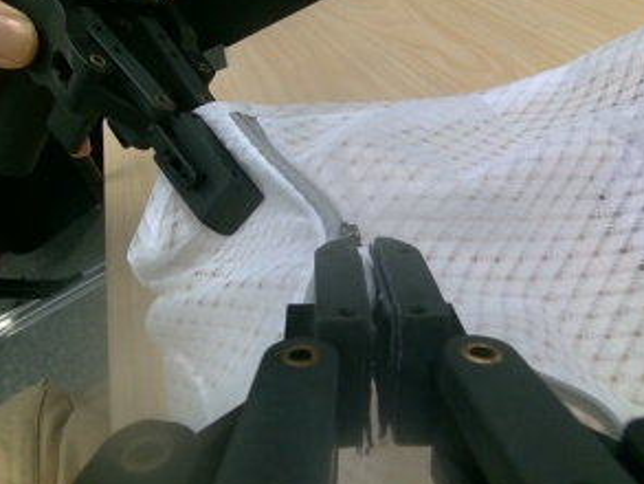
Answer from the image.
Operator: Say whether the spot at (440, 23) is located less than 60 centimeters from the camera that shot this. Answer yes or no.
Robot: Yes
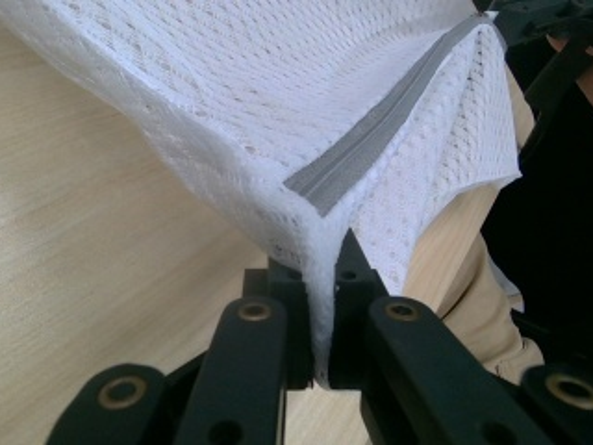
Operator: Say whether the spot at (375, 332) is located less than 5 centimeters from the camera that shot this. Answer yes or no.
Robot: No
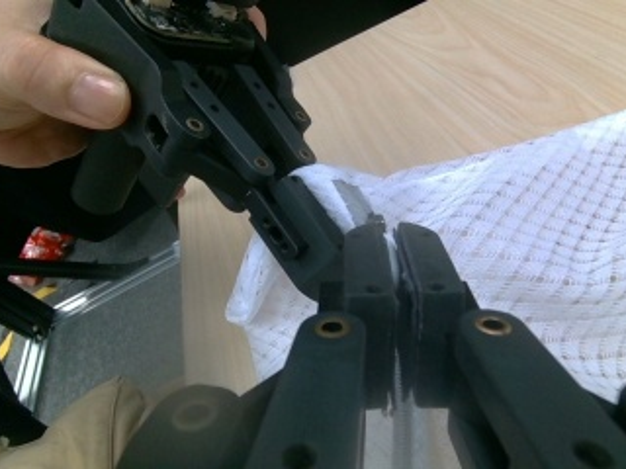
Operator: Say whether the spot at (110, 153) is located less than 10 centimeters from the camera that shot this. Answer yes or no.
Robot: No
